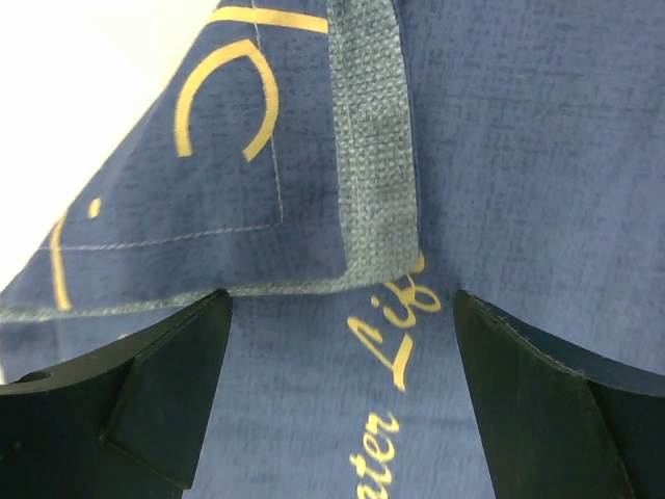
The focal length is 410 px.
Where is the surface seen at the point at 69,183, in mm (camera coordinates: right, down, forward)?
(-98, -24, 146)

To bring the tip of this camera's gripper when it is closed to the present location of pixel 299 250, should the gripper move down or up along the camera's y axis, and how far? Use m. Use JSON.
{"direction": "up", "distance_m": 0.019}

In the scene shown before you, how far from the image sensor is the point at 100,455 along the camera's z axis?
0.071 m

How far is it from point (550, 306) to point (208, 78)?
0.470ft

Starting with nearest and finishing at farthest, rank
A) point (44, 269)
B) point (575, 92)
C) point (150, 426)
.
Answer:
1. point (150, 426)
2. point (575, 92)
3. point (44, 269)

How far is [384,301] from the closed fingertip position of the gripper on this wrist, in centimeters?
1.7

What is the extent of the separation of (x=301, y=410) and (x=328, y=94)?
12.1 centimetres

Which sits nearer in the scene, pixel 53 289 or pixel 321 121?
pixel 321 121

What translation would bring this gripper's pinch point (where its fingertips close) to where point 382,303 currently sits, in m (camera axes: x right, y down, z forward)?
(0.016, 0.000, 0.002)

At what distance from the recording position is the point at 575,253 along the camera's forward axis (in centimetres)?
14.1

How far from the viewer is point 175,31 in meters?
0.132

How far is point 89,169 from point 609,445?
166 millimetres

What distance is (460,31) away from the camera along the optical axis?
0.413 feet

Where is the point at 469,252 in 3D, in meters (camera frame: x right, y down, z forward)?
(0.046, 0.001, 0.143)

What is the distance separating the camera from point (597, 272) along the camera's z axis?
0.467 ft

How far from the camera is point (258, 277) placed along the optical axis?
0.493 ft

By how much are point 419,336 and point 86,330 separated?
13.1 centimetres

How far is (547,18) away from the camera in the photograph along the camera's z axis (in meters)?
0.123

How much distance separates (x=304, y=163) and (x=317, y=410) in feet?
0.322

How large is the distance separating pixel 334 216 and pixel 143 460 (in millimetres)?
90

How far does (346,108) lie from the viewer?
134 mm

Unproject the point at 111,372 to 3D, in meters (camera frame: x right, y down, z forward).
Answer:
(-0.043, 0.023, 0.077)

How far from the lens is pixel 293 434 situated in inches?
6.63

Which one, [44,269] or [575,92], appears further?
[44,269]

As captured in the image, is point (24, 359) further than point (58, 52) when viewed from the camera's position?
Yes

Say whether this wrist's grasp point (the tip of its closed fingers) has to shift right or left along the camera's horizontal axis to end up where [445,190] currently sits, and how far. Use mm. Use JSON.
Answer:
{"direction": "right", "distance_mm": 36}

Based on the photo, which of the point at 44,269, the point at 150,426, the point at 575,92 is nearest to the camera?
the point at 150,426
